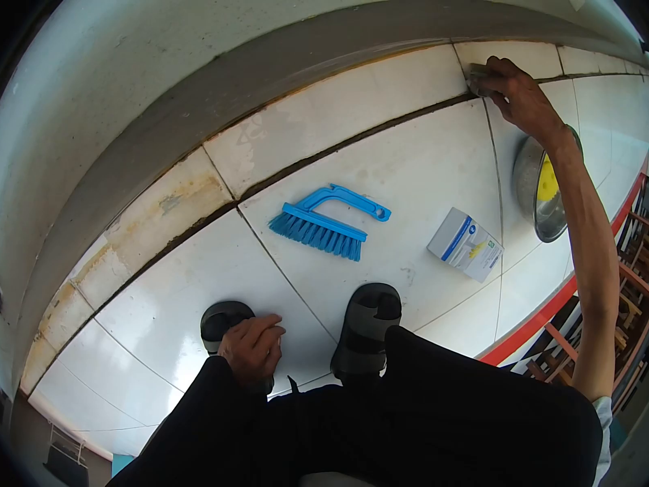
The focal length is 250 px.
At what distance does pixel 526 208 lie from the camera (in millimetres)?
330

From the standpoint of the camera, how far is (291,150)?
1.001 feet

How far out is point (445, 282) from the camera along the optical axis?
0.44m

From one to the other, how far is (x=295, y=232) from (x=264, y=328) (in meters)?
0.14

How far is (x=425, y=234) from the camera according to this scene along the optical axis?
37.7 centimetres

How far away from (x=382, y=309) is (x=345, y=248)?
13.5cm

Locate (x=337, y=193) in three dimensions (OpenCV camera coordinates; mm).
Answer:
(17, -63, 312)

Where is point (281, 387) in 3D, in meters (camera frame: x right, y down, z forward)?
(-0.095, 0.303, 0.464)

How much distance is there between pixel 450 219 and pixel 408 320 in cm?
21.7

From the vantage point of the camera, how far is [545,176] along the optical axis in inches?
12.31

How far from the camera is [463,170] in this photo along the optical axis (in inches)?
13.25

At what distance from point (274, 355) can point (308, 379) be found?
199 millimetres

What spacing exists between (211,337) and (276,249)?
186mm

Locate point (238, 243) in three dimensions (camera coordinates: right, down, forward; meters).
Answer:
(-0.117, -0.001, 0.325)

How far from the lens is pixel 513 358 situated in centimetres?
74.1

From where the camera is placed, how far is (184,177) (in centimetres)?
28.9

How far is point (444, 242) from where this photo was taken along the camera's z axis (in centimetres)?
38.4

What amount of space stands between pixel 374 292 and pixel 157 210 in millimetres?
357
